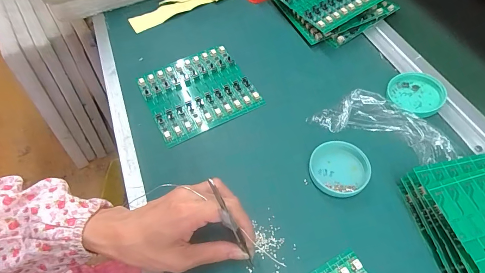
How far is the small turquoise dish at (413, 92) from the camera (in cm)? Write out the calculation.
Edges: (386, 95), (447, 95)
Actual size ≈ 7.8 cm
Size in the image = 447 − 386 = 61 px
Focal length ≈ 310 px
Depth = focal length × actual size / size in the image = 310 × 7.8 / 61 = 39.6 cm
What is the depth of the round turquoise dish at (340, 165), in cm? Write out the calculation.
Edges: (308, 169), (371, 169)
Actual size ≈ 7.1 cm
Size in the image = 371 − 308 = 63 px
Depth = focal length × actual size / size in the image = 310 × 7.1 / 63 = 34.9 cm
